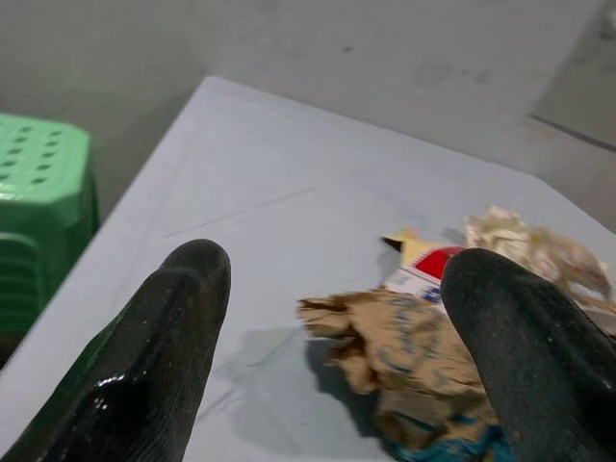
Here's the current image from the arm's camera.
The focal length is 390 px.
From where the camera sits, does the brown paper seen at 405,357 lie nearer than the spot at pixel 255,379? yes
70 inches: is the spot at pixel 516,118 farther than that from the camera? no
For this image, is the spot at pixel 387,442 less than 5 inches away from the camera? no
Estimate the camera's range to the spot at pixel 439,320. approx. 19.5 centimeters
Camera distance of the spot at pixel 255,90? approx. 83.9 centimeters
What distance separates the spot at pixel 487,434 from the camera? approx. 17.3 centimeters
